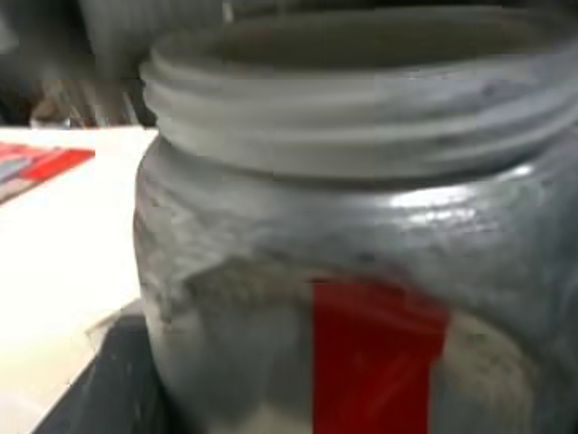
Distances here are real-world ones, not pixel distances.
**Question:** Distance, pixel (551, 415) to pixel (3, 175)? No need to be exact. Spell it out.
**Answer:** Seventy centimetres

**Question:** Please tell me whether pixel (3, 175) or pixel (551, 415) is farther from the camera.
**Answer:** Pixel (3, 175)

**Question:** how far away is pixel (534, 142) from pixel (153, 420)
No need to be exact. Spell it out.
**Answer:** Five centimetres

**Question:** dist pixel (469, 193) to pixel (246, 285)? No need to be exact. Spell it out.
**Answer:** Two centimetres

